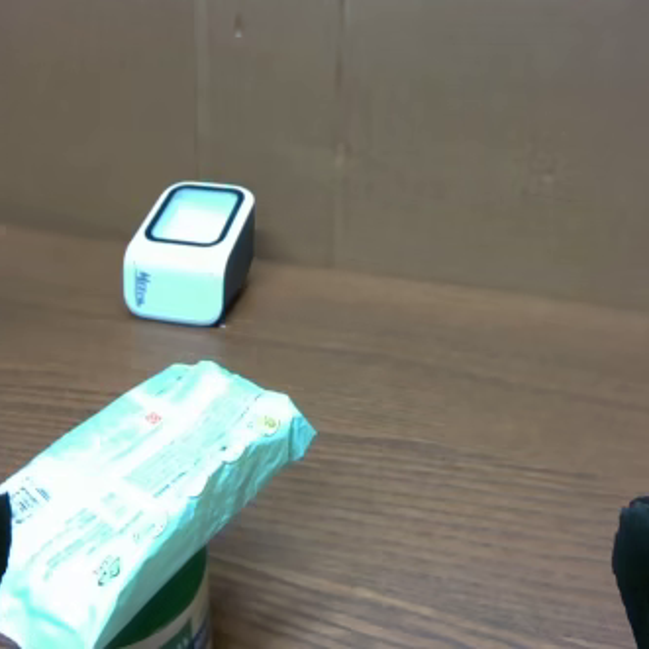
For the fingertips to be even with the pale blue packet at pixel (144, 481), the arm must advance 0.089 m.
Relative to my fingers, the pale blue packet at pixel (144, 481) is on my left.
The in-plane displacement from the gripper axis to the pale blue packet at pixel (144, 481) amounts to 0.055 m to the left and 0.069 m down.
